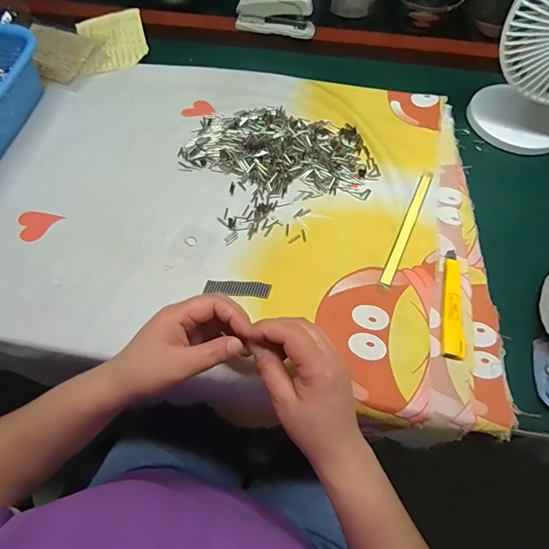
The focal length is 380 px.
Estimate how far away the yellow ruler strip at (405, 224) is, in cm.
45.7
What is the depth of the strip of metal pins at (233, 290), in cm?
41.0
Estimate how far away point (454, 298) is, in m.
0.399
